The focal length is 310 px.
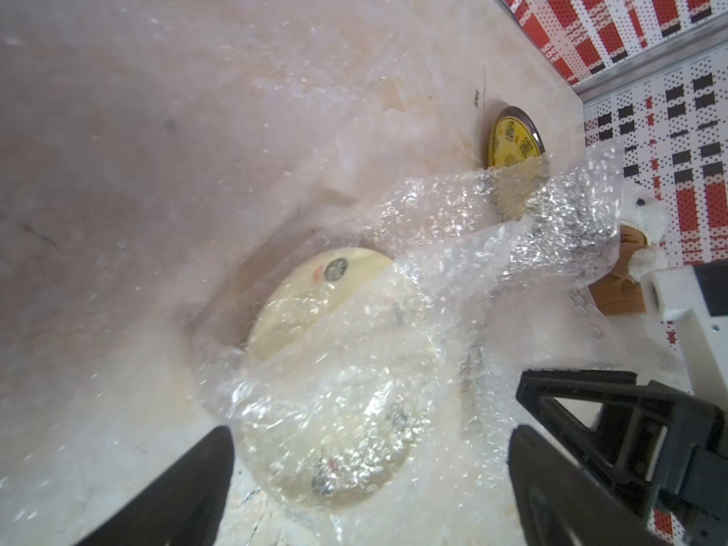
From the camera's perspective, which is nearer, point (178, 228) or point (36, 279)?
point (36, 279)

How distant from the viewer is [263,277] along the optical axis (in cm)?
18.4

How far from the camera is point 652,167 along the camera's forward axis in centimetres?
54.1

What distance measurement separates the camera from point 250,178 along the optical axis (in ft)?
0.601

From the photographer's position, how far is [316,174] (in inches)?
8.31

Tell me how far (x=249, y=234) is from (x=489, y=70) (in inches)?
14.33

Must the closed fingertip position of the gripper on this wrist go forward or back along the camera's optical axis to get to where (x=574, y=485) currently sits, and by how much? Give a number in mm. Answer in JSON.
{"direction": "back", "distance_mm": 26}

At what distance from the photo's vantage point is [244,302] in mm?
176

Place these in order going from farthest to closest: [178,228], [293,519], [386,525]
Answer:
[386,525] → [293,519] → [178,228]

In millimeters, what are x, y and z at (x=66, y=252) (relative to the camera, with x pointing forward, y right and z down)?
(133, -128, -8)

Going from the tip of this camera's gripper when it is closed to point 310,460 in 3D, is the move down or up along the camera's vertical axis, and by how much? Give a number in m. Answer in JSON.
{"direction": "down", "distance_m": 0.053}

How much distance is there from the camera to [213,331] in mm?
166

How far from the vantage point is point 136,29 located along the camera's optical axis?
15.3 centimetres

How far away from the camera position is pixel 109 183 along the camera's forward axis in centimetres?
14.4

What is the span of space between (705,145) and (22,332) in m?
0.817

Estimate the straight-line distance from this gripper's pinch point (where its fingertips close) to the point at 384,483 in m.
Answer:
0.149

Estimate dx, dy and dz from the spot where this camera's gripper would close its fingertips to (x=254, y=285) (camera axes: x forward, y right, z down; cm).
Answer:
(8.5, -6.6, -4.3)

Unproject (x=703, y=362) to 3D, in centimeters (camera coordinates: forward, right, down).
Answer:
(18.1, 20.5, 5.1)

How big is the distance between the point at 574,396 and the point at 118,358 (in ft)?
0.813

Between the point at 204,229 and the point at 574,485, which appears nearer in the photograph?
the point at 574,485

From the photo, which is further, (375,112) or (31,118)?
(375,112)

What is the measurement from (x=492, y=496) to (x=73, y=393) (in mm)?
350

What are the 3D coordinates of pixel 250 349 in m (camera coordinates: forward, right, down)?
(0.163, -0.059, 0.038)

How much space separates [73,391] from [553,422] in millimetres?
252

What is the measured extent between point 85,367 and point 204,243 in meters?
0.071

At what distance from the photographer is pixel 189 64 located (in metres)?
0.167

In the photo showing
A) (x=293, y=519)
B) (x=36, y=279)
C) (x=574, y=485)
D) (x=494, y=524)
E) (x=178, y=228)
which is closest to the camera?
(x=574, y=485)
